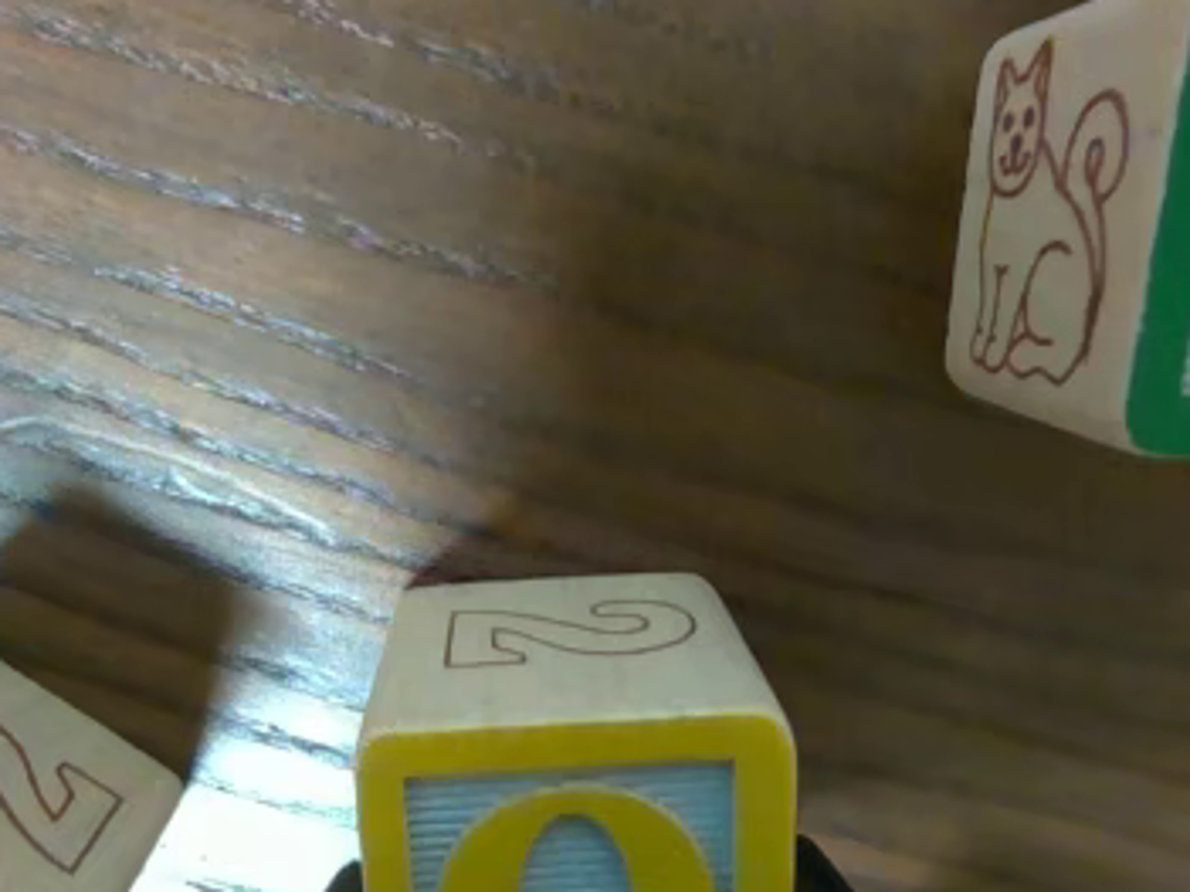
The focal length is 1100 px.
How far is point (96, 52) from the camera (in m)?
0.090
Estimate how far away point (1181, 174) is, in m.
0.065
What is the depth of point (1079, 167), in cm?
7.5
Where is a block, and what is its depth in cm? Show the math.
Position in the image: (578, 741)
Edge pixels: (360, 839), (793, 818)
Apparent size = sqrt((793 - 360)^2 + (839 - 818)^2) = 434 px
True size ≈ 3.1 cm
Distance = focal length * true size / apparent size = 1100 * 3.1 / 434 = 7.9 cm
